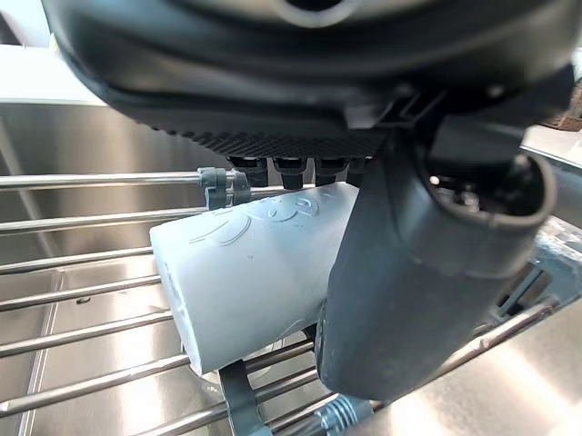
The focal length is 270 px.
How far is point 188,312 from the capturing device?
7.7 centimetres

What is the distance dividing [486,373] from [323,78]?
4.30 inches

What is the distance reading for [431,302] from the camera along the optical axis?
0.173ft

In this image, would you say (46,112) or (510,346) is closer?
(510,346)

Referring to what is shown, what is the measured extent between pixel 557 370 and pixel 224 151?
14.0cm

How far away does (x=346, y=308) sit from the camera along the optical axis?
0.217ft

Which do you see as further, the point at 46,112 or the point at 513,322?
the point at 46,112

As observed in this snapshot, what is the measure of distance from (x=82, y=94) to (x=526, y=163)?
36.2cm

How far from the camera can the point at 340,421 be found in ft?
0.280

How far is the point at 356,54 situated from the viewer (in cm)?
4.0

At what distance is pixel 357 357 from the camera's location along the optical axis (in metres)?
0.070

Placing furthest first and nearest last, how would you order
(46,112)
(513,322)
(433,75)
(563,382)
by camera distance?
(46,112), (513,322), (563,382), (433,75)

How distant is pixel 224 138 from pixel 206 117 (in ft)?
0.035

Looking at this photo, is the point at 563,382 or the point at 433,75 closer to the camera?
the point at 433,75

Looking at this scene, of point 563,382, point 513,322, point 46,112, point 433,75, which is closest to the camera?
point 433,75

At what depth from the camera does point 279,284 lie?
0.085 meters

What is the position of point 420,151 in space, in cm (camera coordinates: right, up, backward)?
(2.0, 1.4, -4.7)

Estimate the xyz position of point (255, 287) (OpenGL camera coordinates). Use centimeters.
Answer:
(-1.4, -1.7, -8.2)

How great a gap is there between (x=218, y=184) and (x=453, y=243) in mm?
122

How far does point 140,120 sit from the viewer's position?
0.184 ft

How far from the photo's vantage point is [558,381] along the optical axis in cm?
9.3

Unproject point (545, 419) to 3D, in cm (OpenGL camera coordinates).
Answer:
(7.4, -5.8, -8.1)

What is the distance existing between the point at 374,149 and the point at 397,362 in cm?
5.1
